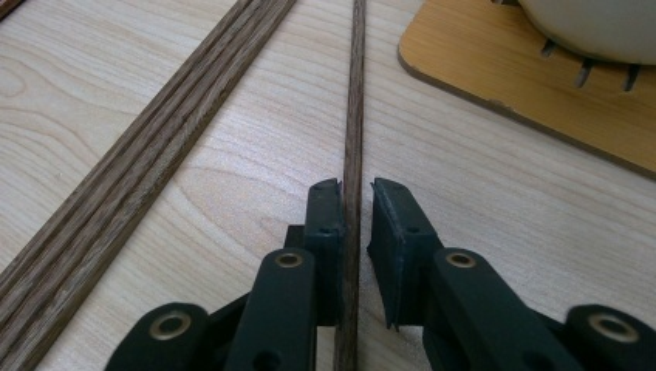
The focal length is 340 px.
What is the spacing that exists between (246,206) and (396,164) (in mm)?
56

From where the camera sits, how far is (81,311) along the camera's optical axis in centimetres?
10.9

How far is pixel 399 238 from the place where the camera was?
7.2cm

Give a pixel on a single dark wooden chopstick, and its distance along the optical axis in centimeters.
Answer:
(353,101), 13.1 centimeters

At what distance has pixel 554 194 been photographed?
0.374ft

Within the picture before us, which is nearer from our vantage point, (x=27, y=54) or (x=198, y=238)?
(x=198, y=238)

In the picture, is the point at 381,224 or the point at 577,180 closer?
the point at 381,224

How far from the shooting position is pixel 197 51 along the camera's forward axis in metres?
0.14

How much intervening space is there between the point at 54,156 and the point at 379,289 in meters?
0.13

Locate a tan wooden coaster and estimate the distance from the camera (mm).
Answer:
[497, 70], 128 mm

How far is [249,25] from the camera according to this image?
5.61 inches

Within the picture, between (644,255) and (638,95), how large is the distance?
0.06 metres

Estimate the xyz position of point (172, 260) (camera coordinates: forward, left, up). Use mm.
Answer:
(114, 53, -26)

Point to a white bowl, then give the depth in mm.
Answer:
[596, 31], 103 mm

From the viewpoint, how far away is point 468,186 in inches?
4.60

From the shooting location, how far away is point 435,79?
12.9cm

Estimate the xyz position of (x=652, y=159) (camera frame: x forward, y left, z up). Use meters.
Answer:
(0.113, -0.110, 0.009)

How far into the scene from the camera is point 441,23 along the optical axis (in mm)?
138

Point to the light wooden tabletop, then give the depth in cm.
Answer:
(497, 192), 11.5 cm

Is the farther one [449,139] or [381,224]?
[449,139]
